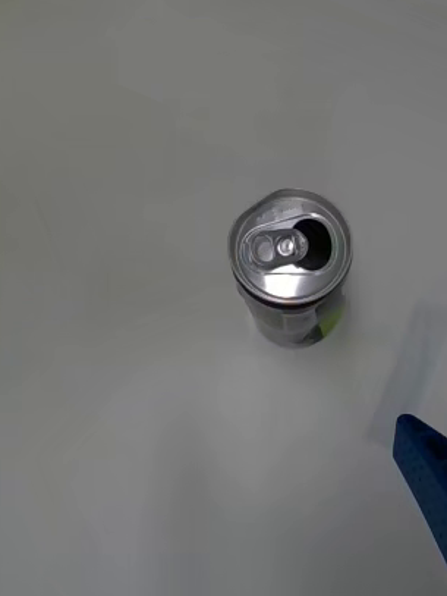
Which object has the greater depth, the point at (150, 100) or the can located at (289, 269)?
I'd go with the point at (150, 100).
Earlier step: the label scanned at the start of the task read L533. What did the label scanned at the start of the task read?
L533
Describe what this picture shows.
An opened silver drink can stands upright on a plain pale surface, seen from above, with part of a dark blue gripper finger at the lower right edge.
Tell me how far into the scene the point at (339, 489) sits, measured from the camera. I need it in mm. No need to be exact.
It's about 314 millimeters away.
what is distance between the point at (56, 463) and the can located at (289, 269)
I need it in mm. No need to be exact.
About 193 millimeters, straight-line.
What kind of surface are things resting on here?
A smooth, plain, pale grey or white surface
